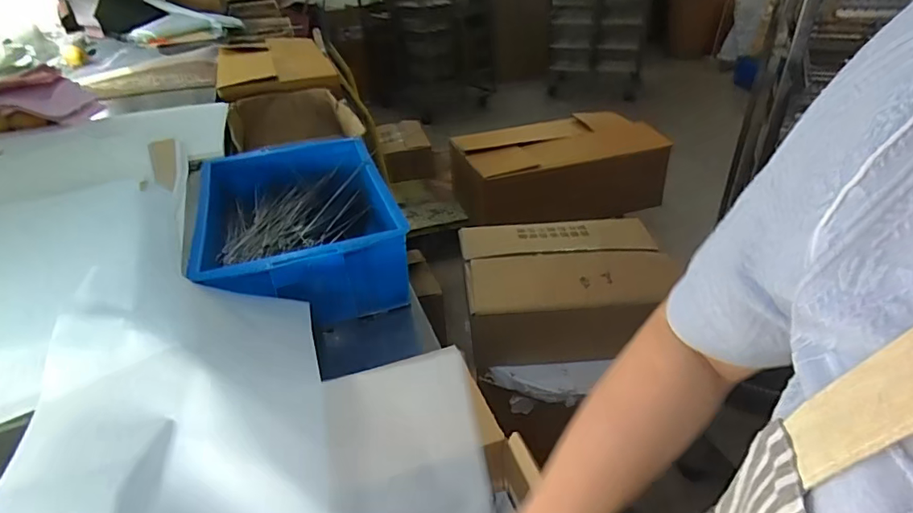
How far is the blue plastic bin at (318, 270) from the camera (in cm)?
87.6
